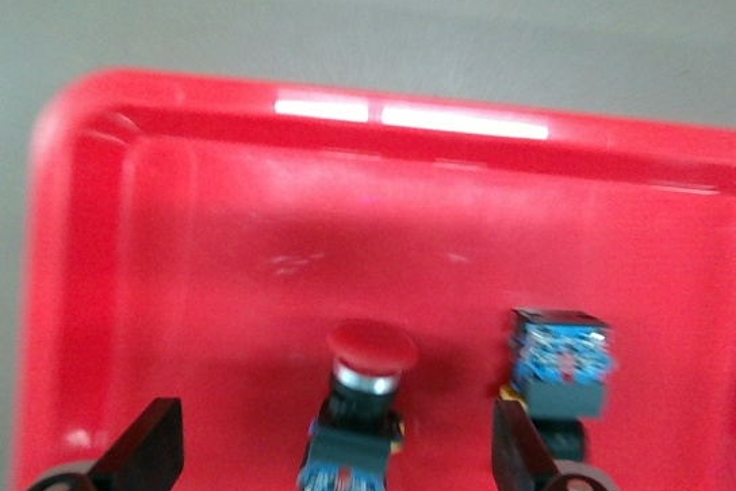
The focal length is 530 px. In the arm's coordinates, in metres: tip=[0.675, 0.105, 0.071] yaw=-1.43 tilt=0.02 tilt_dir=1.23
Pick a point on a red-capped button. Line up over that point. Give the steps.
Red-capped button: pixel (355, 425)
Going straight down, the gripper lands at: (349, 352)
Gap right in the image: about 0.002 m
Gap up in the image: about -0.029 m
Image right, in the arm's axes = (cos(yaw), sin(yaw)) = (cos(-1.43), sin(-1.43)) = (0.140, -0.990)
Image up, in the arm's axes = (-sin(yaw), cos(yaw)) = (0.990, 0.140)
Move = gap right * image right + gap up * image up = 0.002 * (0.140, -0.990) + (-0.029) * (0.990, 0.140) = (-0.028, -0.006) m
New position = tip + move = (0.675, 0.105) + (-0.028, -0.006) = (0.647, 0.099) m
Length of the move = sqrt((-0.028)^2 + (-0.006)^2) = 0.029 m
Already lined up (within 0.02 m)? 0.029 >= 0.02, so no
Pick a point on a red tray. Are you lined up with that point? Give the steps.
Red tray: pixel (207, 263)
Going straight down, the gripper lands at: (349, 352)
Gap right in the image: about -0.064 m
Gap up in the image: about 0.035 m
Image right, in the arm's axes = (cos(yaw), sin(yaw)) = (cos(-1.43), sin(-1.43)) = (0.140, -0.990)
Image up, in the arm's axes = (-sin(yaw), cos(yaw)) = (0.990, 0.140)
Move = gap right * image right + gap up * image up = -0.064 * (0.140, -0.990) + 0.035 * (0.990, 0.140) = (0.026, 0.068) m
New position = tip + move = (0.675, 0.105) + (0.026, 0.068) = (0.701, 0.173) m
Length of the move = sqrt(0.026^2 + 0.068^2) = 0.073 m
Lined up (within 0.02 m)? 0.073 >= 0.02, so no
